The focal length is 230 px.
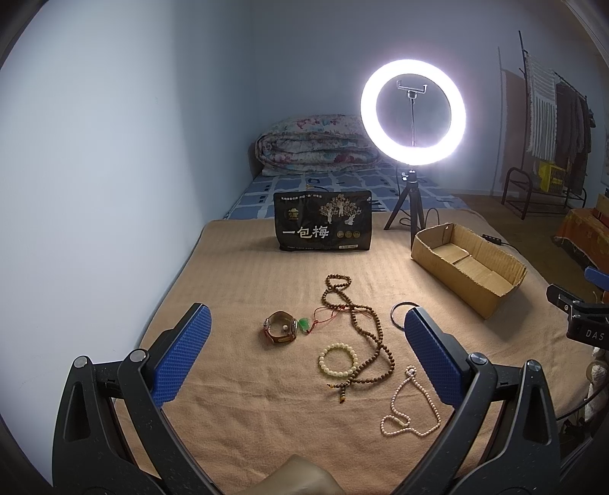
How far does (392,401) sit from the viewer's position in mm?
249

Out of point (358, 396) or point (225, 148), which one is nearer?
point (358, 396)

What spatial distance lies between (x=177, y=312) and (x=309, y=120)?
3.713 feet

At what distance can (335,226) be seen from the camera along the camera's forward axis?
56.0 centimetres

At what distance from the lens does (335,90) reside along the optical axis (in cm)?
141.3

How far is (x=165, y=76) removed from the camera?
41.1 cm

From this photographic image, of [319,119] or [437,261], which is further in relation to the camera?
[319,119]

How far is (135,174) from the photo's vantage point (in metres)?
0.38

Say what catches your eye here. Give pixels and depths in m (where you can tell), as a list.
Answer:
- black snack bag [322, 226]: 0.564 m
- long brown bead string [361, 323]
- lit ring light [413, 110]
- pink pearl necklace [411, 403]
- cream bead bracelet [337, 360]
- dark bangle [398, 315]

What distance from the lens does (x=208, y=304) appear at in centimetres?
43.5

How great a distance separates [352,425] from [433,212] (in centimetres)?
73.1

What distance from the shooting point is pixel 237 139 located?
1.02 meters

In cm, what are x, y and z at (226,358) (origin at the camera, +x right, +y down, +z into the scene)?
(-12.7, 19.0, 32.8)

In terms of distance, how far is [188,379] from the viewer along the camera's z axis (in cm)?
28.8

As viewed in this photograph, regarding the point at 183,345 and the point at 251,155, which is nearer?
the point at 183,345

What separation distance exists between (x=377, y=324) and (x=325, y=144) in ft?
3.52

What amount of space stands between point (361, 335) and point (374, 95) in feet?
1.61

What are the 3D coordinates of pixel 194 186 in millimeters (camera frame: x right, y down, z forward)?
(-336, -162, 640)
